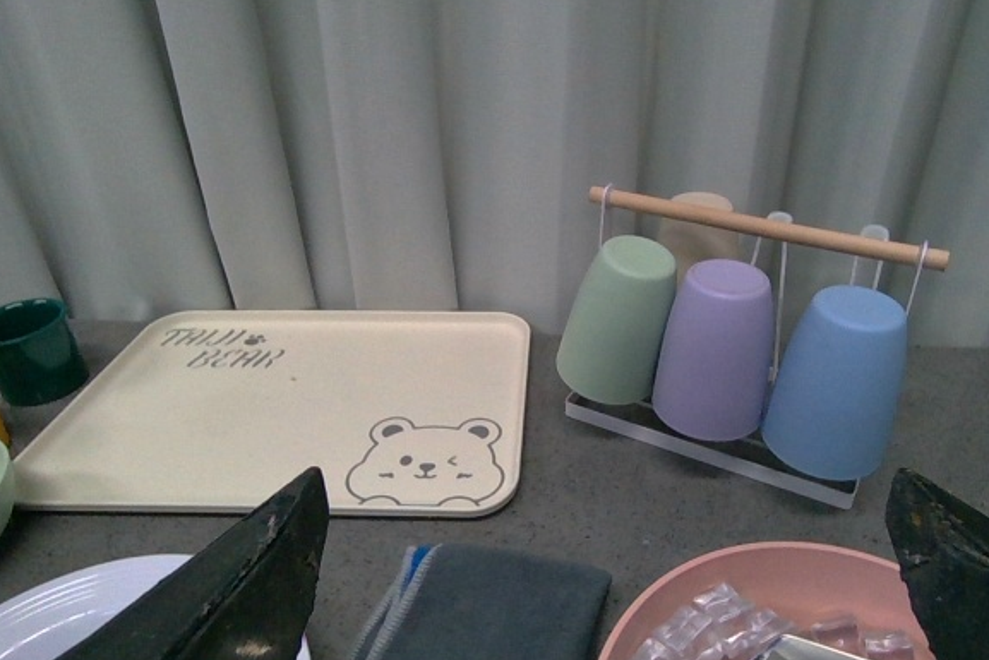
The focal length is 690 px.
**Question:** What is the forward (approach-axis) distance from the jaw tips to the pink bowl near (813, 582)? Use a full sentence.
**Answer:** The approach-axis offset between the TCP and the pink bowl near (813, 582) is 0.148m.

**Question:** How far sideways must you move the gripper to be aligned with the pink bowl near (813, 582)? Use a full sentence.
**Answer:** The lateral move that lines the hand up with the pink bowl near (813, 582) is 0.125m to the right.

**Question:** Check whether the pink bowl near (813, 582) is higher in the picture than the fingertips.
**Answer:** No.

